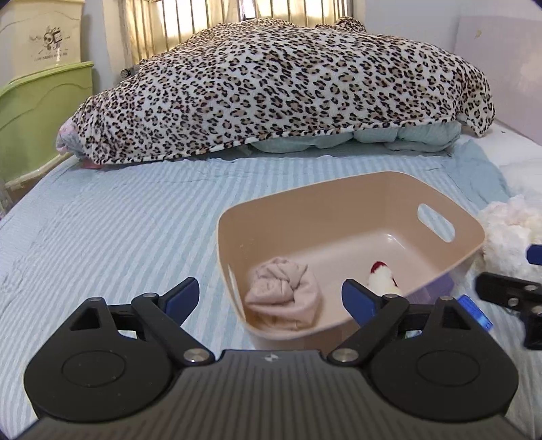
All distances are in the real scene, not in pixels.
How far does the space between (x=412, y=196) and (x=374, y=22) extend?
3.918 ft

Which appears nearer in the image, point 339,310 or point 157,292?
point 339,310

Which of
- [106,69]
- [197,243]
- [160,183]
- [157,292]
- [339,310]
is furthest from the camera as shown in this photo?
[106,69]

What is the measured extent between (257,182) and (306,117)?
0.223 m

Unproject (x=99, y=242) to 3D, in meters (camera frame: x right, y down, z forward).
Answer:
(-0.354, 0.045, 0.434)

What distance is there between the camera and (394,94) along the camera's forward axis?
1.868 ft

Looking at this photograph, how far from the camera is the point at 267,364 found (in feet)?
0.187

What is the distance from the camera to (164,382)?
0.047 meters

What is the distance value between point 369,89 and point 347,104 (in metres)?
0.076

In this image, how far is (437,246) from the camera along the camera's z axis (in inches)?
12.47

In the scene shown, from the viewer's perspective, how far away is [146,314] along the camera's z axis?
0.256 ft

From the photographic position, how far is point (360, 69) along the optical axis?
0.551 metres

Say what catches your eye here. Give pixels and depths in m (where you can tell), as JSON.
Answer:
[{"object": "beige toy", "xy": [284, 297], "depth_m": 0.276}, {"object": "bin", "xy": [338, 196], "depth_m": 0.366}, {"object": "bed", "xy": [119, 230], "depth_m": 0.464}, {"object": "white toy", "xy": [382, 279]}]

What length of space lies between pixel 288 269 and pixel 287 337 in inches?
5.24

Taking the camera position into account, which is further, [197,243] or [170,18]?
[170,18]

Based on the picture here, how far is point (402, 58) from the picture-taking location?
1.728ft

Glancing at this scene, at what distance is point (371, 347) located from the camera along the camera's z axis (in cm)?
6.2

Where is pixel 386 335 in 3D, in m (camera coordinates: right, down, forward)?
(0.037, 0.037, 0.069)
